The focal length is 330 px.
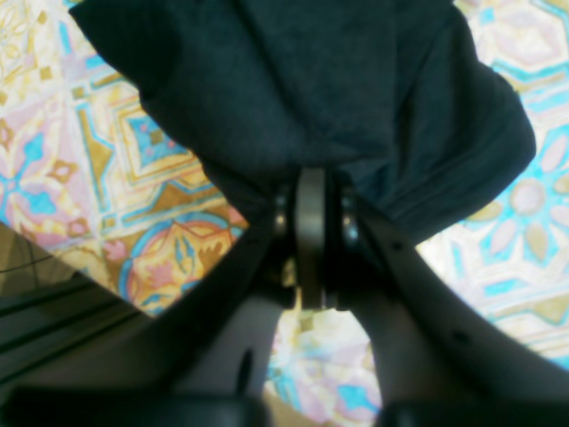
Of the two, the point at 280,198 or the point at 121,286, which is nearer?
the point at 280,198

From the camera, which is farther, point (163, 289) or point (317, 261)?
point (163, 289)

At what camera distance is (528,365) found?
46 mm

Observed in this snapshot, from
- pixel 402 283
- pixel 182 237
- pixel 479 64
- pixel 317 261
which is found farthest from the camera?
pixel 182 237

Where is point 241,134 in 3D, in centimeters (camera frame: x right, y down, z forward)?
(-2.0, -3.8, 16.0)

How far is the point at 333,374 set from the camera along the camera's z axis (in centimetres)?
16.8

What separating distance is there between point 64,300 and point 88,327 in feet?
0.11

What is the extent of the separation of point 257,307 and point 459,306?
0.04 m

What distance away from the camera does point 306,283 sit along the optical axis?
99 mm

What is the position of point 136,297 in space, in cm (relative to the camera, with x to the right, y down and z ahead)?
(-8.2, 4.7, 19.1)

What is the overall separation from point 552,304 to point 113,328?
1.047 feet

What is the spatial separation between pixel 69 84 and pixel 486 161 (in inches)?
8.85

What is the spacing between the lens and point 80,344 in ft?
0.89

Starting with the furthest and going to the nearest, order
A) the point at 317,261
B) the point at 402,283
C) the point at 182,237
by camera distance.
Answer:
1. the point at 182,237
2. the point at 317,261
3. the point at 402,283

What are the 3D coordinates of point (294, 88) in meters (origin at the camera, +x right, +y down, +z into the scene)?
(0.006, -0.061, 0.159)

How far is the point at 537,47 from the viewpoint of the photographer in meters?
0.14

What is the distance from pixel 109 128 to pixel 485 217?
207mm

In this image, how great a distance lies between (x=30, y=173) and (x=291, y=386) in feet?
0.63

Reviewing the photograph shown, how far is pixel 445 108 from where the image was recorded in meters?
0.14

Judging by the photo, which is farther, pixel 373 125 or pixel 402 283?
pixel 373 125

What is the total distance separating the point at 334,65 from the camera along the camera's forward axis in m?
0.15

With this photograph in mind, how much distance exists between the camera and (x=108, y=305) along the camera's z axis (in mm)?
312

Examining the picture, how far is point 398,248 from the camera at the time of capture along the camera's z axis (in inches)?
3.10
